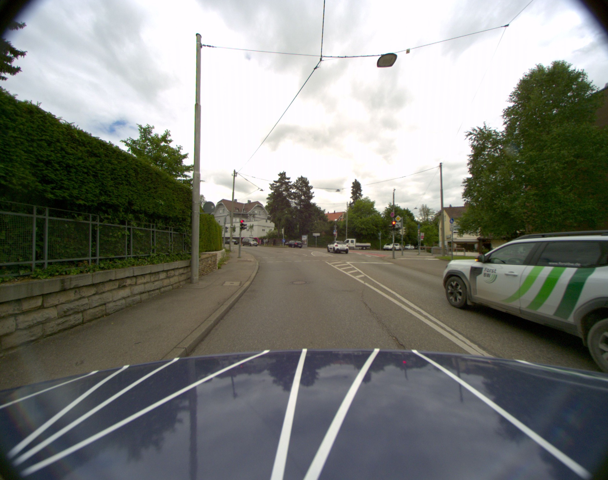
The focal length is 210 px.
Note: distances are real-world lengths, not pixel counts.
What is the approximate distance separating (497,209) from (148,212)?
1466cm

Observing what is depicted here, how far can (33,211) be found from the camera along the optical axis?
10.3ft

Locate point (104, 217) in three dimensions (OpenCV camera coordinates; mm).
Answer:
(-3893, -483, 4133)

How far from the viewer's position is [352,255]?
881 inches

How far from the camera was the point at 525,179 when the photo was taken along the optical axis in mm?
10159

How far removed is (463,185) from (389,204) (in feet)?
138

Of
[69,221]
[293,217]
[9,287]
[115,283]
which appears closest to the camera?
[9,287]

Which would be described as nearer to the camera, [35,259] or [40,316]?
[40,316]

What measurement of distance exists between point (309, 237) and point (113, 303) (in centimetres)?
4449

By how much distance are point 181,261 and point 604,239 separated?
2097cm

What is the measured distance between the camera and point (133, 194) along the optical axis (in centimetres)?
462

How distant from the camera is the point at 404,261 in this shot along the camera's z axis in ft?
53.1

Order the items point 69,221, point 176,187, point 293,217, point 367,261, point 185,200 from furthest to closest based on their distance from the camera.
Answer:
point 293,217 → point 367,261 → point 185,200 → point 176,187 → point 69,221

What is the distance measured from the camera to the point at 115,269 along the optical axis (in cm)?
439

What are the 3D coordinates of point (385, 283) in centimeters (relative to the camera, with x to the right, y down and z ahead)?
(300, 154, 801)

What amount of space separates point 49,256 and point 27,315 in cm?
91

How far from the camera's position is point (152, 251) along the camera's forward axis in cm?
550

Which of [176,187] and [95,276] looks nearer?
[95,276]

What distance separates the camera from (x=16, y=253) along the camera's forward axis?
293 cm

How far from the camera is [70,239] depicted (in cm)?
364

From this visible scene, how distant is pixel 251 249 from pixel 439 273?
25203 millimetres

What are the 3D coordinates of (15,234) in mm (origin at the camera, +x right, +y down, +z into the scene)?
(-3942, -108, 2908)
